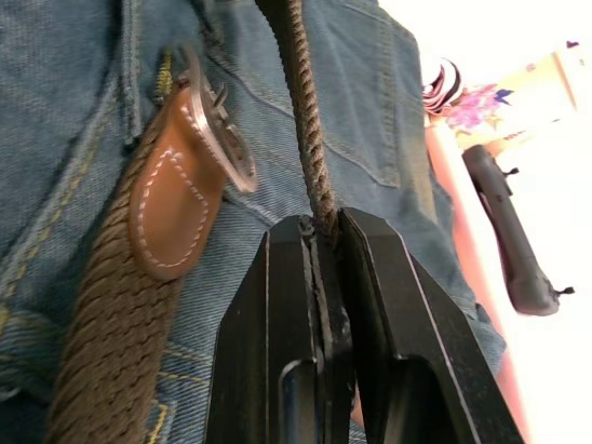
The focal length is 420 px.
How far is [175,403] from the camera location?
109mm

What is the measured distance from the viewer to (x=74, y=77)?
106mm

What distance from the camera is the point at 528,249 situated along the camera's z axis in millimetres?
472

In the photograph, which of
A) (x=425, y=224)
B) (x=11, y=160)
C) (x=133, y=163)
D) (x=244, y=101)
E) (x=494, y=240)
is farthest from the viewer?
(x=494, y=240)

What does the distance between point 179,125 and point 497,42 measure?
0.659 m

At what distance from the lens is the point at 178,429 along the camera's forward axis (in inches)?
4.25

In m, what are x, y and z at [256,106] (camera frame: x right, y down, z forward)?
(-0.018, -0.052, 0.189)

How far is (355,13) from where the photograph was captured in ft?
1.098

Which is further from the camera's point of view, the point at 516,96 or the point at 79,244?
the point at 516,96

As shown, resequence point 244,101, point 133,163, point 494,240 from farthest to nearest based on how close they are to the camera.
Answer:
point 494,240 > point 244,101 > point 133,163

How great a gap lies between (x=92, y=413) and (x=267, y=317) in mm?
46

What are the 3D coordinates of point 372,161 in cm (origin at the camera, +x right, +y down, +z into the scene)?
(5.5, -4.4, 30.7)

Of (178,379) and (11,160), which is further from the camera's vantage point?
(178,379)

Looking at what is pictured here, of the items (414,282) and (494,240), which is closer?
(414,282)

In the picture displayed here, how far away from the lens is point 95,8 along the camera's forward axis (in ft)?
0.390

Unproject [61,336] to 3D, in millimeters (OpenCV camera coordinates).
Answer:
(-48, 23, 87)

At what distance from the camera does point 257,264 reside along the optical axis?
0.245 feet

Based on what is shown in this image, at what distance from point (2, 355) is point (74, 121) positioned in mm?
55

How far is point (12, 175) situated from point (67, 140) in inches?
0.62

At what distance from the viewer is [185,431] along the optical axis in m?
0.109

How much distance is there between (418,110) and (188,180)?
1.000ft

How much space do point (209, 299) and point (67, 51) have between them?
0.078 m

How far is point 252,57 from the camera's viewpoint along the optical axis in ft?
0.658
